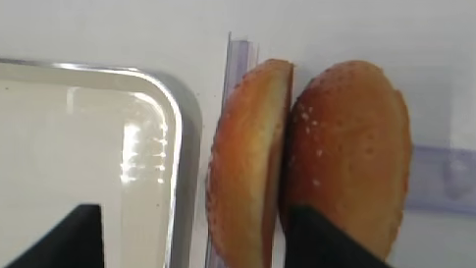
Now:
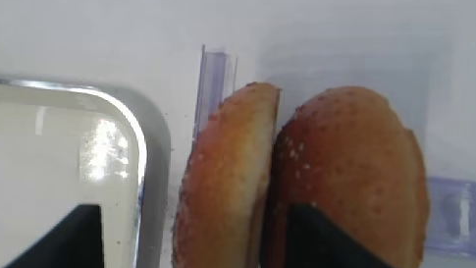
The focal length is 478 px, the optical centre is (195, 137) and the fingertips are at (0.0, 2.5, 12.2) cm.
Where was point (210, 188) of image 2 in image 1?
[235, 137]
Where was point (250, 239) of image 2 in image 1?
[269, 172]
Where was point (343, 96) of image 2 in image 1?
[344, 67]
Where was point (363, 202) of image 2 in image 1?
[358, 145]
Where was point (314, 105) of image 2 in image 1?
[322, 76]
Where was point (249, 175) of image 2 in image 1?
[267, 124]
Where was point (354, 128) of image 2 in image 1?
[352, 90]
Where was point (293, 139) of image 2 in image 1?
[305, 105]
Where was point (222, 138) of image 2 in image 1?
[245, 99]
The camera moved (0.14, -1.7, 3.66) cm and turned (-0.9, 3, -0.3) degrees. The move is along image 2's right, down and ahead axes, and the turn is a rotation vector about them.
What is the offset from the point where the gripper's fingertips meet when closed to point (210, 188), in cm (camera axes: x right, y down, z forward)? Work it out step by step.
Match in image 1: (235, 137)
Lens distortion: small
Corrected for the turn = (235, 137) rotated by (0.9, -3, 0.3) degrees = (210, 130)
Shift in y = 130 − 188 = -58 px
Pixels from centre = 130 − 137 = -7 px
Depth = (focal length × move down − pixels from centre × move ahead) ÷ shift = (478 × (-1.7) − (-7) × 3.66) ÷ (-58) = (-812.6 − (-25.62)) ÷ (-58) = -786.98 ÷ (-58) = 13.6 cm
Right of the camera = (x − centre x) × depth ÷ focal length = (210 − 195) × 13.6 ÷ 478 = 0.4 cm
Down from the camera = (y − centre y) × depth ÷ focal length = (188 − 137) × 13.6 ÷ 478 = 1.5 cm
From the fingertips = (right, down, depth) − fingertips = (0.4, 1.5, 13.6) − (0.0, 2.5, 12.2) = (0.4, -1.0, 1.4) cm
If I closed now, would that point be between the fingertips? no
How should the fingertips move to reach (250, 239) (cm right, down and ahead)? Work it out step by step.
Match in image 1: (269, 172)
Lens distortion: small
Corrected for the turn = (269, 172) rotated by (0.9, -3, 0.3) degrees = (243, 165)
Shift in y = 165 − 239 = -74 px
Pixels from centre = 165 − 137 = 28 px
Depth = (focal length × move down − pixels from centre × move ahead) ÷ shift = (478 × (-1.7) − 28 × 3.66) ÷ (-74) = (-812.6 − 102.48) ÷ (-74) = -915.08 ÷ (-74) = 12.4 cm
Right of the camera = (x − centre x) × depth ÷ focal length = (250 − 195) × 12.4 ÷ 478 = 1.4 cm
Down from the camera = (y − centre y) × depth ÷ focal length = (239 − 137) × 12.4 ÷ 478 = 2.6 cm
From the fingertips = (right, down, depth) − fingertips = (1.4, 2.6, 12.4) − (0.0, 2.5, 12.2) = (1.4, 0.1, 0.2) cm
If I closed now, would that point be between the fingertips? yes
